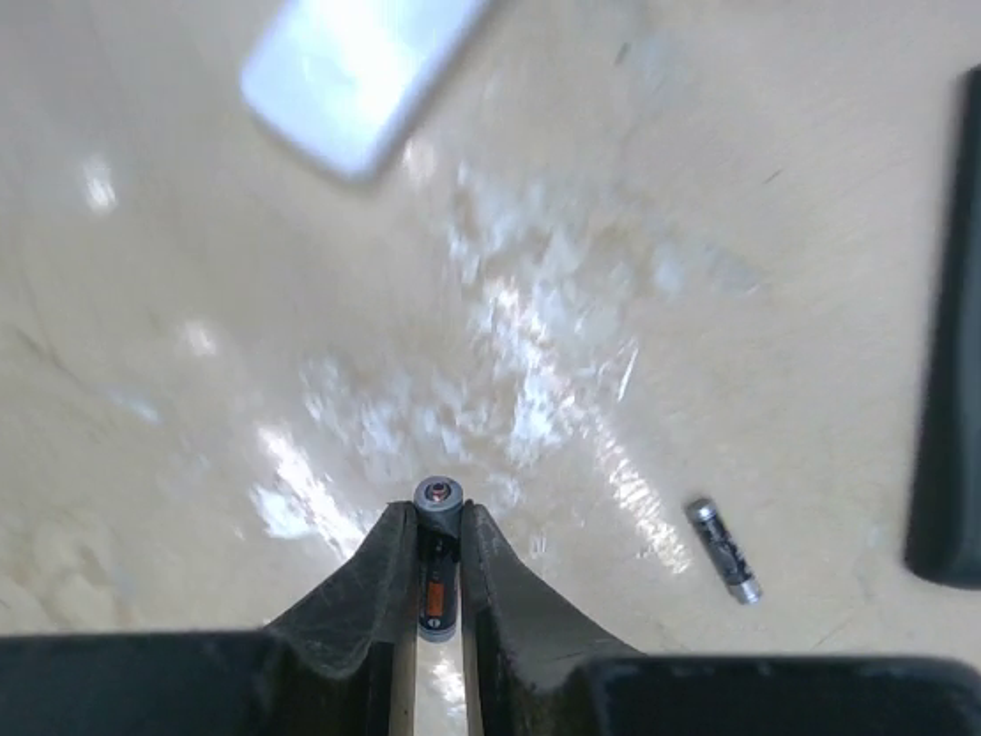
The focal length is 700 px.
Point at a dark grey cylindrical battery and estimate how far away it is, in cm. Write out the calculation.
Location: (718, 540)
Edges: (696, 502), (752, 604)
Size in the image = √((752 − 696)² + (604 − 502)²) = 116 px
Actual size ≈ 4.4 cm
Depth = focal length × actual size ÷ size in the image = 700 × 4.4 ÷ 116 = 26.6 cm
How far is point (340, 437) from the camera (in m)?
0.260
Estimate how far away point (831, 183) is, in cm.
24.7
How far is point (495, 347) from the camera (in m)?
0.255
